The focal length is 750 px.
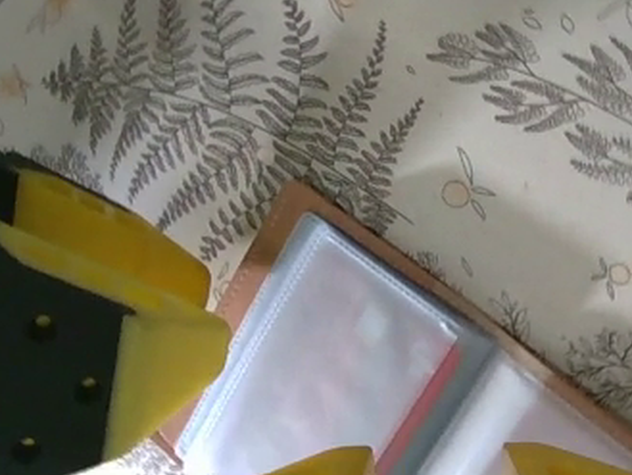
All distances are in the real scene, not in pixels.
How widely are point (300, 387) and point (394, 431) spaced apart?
0.03m

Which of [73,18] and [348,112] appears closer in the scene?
[348,112]

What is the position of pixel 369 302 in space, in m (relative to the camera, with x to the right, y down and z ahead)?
(0.016, 0.019, 0.217)

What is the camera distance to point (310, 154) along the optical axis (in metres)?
0.24

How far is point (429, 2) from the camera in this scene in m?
0.22

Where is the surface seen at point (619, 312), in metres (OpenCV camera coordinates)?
(0.082, 0.020, 0.195)

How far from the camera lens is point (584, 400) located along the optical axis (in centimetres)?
19.2

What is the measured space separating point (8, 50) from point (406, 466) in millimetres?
226

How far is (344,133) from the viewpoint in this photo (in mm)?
238

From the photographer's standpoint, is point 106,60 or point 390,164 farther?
point 106,60

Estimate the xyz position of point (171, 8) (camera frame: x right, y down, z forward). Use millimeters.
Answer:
(-51, -81, 273)

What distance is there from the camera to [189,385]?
0.631ft

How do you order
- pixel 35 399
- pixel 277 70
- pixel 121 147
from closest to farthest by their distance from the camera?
pixel 35 399 → pixel 277 70 → pixel 121 147

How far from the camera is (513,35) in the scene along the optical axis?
209 millimetres

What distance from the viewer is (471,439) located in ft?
0.67

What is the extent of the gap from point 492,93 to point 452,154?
2.2 centimetres

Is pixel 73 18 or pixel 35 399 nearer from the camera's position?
pixel 35 399

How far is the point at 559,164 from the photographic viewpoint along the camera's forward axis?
0.20m

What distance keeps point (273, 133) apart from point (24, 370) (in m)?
0.11

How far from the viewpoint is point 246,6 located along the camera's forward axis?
256 millimetres

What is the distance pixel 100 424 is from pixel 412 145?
114 millimetres

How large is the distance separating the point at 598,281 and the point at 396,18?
0.10m

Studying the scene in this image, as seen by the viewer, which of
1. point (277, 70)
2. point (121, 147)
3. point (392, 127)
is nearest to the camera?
point (392, 127)
